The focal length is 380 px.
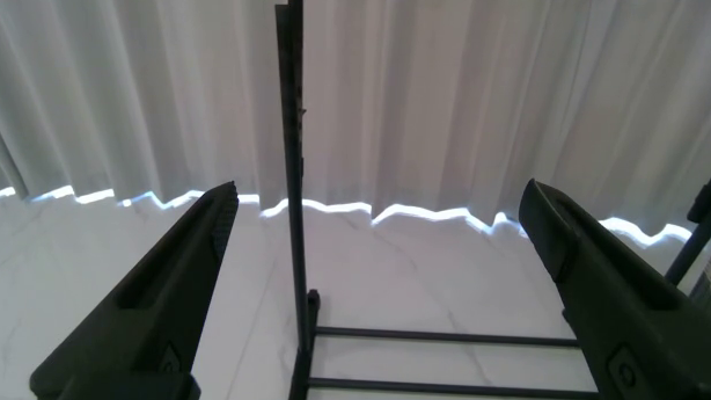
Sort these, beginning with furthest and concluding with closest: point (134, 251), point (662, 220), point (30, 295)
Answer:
point (662, 220) > point (134, 251) > point (30, 295)

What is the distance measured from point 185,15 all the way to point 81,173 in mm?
729

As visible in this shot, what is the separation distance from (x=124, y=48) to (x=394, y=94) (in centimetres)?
85.2

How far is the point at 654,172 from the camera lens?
1.31m

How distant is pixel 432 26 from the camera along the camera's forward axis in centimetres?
112.4

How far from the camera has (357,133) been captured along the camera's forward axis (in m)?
1.31

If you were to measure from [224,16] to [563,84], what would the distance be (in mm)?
1052

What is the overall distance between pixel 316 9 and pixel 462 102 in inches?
21.18

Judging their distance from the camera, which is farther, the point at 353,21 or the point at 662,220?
the point at 662,220

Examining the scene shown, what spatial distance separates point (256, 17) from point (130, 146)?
2.158 feet

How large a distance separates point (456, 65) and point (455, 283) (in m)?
0.67

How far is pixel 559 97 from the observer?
3.883 feet

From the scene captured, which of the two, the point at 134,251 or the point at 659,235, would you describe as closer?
the point at 134,251

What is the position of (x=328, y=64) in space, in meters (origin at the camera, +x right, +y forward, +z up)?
(-0.085, 1.187, 0.428)

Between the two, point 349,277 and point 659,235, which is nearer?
point 349,277

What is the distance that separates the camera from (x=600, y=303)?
0.15 m

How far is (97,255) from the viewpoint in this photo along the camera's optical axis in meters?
1.14

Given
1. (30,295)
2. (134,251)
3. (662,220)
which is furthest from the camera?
(662,220)

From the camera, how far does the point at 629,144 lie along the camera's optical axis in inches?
49.84

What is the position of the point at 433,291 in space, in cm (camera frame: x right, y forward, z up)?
(22.9, 109.7, -26.8)

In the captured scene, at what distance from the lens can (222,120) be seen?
4.229 ft

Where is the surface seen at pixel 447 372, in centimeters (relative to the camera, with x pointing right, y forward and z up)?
(21.4, 86.5, -40.1)

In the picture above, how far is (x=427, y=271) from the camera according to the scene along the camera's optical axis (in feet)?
3.84
